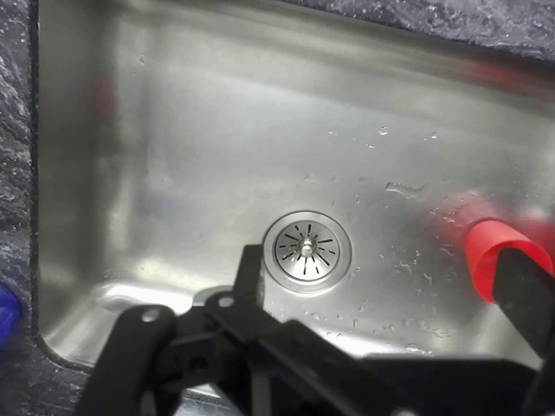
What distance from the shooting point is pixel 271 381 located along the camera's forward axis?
9.6 cm

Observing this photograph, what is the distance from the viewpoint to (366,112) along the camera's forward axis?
462 mm

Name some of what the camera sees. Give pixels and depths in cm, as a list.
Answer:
- drain (307, 251): 53.2 cm
- red cup (483, 248): 41.5 cm

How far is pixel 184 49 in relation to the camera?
1.540ft

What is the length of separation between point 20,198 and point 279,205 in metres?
0.266

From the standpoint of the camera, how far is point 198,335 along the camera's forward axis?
11.2 cm

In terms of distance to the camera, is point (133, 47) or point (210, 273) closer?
point (133, 47)

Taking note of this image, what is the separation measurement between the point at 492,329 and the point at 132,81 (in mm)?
516

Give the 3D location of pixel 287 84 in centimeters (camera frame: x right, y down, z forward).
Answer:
(1.1, -13.5, 46.6)

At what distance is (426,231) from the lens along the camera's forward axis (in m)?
0.498

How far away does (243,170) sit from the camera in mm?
510

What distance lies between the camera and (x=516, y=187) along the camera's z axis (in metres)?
0.461

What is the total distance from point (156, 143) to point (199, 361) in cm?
43.4

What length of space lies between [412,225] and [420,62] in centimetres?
18.5

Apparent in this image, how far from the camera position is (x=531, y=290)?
13.1 centimetres

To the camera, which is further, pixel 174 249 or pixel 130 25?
pixel 174 249

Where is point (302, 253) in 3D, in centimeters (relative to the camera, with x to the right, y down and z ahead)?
(3.2, 5.8, 53.4)
